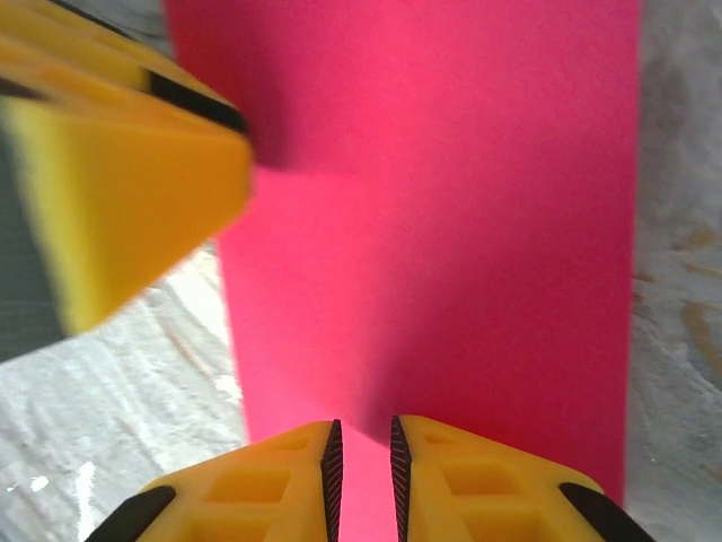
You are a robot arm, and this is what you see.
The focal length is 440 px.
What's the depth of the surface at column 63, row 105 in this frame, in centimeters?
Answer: Depth: 5cm.
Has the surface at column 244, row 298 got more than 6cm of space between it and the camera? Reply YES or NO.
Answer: YES
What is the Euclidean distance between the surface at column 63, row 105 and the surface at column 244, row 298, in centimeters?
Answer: Estimated: 7cm.
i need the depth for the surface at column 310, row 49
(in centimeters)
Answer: The camera is 9cm from the surface at column 310, row 49.
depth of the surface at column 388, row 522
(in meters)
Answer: The surface at column 388, row 522 sits about 0.11m away.
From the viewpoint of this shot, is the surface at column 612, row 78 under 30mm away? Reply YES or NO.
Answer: NO
